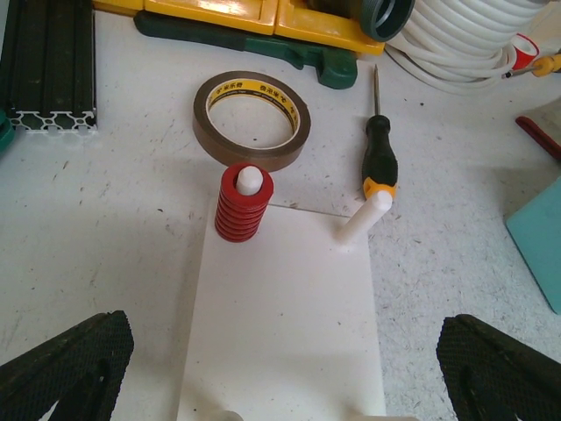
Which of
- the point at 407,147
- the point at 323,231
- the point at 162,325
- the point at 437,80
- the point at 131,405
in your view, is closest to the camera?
the point at 131,405

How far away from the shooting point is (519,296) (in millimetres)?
289

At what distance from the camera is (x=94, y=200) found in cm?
23.3

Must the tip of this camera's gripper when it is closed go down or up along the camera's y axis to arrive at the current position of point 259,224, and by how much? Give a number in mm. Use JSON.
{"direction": "up", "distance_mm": 28}

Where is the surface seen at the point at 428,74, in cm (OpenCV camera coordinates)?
(16.9, -16.7, 40.4)

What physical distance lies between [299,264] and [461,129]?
0.275 m

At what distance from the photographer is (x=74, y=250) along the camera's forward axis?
0.703 ft

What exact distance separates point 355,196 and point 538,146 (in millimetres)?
278

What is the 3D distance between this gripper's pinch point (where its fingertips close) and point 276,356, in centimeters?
11.5

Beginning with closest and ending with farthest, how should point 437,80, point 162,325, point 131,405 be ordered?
point 131,405
point 162,325
point 437,80

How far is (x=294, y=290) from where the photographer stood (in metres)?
0.223

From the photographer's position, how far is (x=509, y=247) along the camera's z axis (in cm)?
31.3

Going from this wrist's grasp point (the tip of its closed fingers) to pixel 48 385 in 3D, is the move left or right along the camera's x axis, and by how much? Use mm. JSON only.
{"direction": "left", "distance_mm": 46}

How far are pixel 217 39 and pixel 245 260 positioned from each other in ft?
0.768

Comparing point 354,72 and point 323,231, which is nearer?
point 323,231

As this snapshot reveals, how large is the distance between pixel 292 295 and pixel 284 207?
0.077 metres

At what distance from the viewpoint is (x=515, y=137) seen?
0.405 meters

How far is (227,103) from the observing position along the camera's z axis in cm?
30.9

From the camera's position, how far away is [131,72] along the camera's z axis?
0.298 metres

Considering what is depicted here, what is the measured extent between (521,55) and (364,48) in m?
0.266

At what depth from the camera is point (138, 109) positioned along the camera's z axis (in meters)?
0.281

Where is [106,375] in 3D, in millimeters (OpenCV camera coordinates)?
(-45, 40, 84)

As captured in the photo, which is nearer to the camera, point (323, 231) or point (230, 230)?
point (230, 230)

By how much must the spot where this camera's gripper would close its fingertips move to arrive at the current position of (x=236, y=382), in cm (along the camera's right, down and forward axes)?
(-2.8, 5.9, 9.2)

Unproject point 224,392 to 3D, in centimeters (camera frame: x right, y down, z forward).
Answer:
(-3.3, 9.6, 18.4)

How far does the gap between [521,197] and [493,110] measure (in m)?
0.131

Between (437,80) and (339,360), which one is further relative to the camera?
(437,80)
